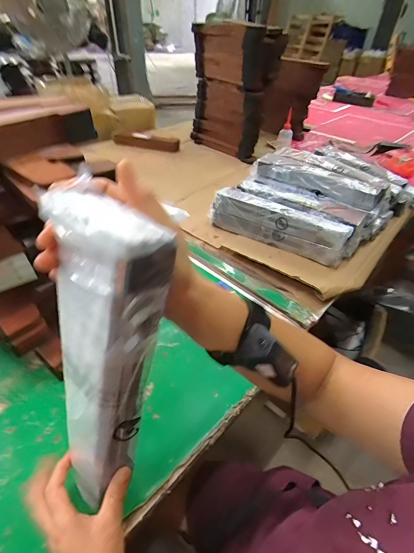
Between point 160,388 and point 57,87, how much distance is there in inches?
52.05

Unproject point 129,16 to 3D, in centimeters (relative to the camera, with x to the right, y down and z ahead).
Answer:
(-57.2, -191.0, 215.1)

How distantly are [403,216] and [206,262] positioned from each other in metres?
0.71

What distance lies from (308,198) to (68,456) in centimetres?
78.6

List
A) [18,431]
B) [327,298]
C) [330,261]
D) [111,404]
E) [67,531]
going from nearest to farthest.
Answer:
[111,404], [67,531], [18,431], [327,298], [330,261]

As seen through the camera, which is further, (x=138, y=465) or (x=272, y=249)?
(x=272, y=249)

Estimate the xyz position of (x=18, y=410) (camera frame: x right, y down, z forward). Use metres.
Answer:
(-0.298, 0.213, 0.464)

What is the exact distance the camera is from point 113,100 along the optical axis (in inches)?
59.26

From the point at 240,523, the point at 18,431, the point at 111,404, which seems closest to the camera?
the point at 111,404

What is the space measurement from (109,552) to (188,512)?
251 mm

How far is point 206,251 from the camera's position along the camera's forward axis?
790 mm

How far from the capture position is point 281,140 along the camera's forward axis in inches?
52.63

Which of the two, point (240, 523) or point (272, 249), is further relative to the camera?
point (272, 249)

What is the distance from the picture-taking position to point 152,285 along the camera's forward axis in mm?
209

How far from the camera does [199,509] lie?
49.7cm

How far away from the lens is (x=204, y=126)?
1.36 m

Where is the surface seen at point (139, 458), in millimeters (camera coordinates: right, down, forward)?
(-103, 278, 447)

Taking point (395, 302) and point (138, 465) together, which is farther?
point (395, 302)

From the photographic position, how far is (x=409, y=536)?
210 mm

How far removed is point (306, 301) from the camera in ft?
2.20

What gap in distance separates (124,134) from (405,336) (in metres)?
1.52

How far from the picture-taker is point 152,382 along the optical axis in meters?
0.51

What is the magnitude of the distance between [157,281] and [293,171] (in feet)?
2.57
